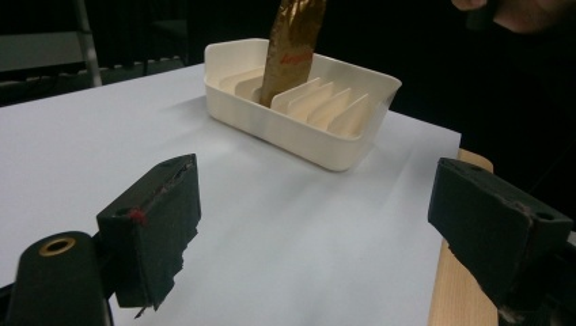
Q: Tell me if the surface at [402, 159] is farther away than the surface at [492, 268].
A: yep
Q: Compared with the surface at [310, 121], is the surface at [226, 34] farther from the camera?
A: yep
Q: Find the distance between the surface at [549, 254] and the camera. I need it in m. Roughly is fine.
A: I'd estimate 0.06 m.
